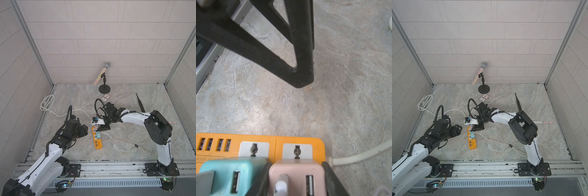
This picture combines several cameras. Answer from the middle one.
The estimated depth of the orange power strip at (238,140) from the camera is 124 mm.
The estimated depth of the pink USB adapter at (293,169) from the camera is 74 mm.
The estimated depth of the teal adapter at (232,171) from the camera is 78 mm.
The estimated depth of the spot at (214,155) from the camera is 119 mm.
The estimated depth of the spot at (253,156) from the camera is 112 mm.
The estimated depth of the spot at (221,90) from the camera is 196 mm.
